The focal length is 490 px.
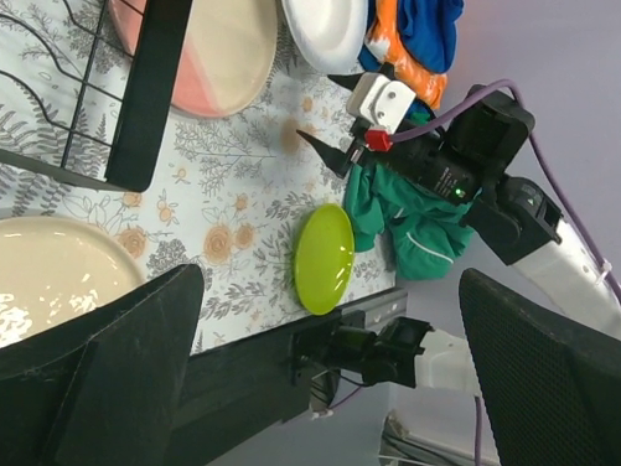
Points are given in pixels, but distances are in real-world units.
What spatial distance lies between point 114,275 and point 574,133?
2.467 ft

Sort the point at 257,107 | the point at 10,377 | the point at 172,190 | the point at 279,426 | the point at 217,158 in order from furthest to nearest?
the point at 279,426
the point at 257,107
the point at 217,158
the point at 172,190
the point at 10,377

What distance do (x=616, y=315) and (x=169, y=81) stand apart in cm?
46.0

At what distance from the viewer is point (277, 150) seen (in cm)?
57.5

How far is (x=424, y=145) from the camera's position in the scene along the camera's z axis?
0.48 m

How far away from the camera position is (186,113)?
0.45m

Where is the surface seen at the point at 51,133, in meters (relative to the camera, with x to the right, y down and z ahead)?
(-0.184, -0.071, 0.349)

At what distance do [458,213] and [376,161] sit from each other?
0.868ft

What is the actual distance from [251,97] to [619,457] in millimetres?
485

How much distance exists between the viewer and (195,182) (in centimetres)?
47.1

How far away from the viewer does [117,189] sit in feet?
1.08

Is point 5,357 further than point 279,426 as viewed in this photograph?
No

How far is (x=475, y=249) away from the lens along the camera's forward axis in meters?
0.89

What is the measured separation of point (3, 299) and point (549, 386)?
344 millimetres

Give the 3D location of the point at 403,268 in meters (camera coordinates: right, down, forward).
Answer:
(0.165, 0.062, 0.858)

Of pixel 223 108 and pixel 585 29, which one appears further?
pixel 585 29

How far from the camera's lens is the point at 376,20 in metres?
0.66

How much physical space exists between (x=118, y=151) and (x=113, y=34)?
101 millimetres

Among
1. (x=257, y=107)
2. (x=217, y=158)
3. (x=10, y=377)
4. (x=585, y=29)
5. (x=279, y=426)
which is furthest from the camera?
(x=585, y=29)

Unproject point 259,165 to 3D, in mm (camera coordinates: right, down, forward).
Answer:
(-57, -76, 550)

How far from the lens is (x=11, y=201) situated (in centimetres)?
33.2

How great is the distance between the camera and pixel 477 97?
437 mm

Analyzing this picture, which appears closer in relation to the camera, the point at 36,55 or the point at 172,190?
the point at 36,55
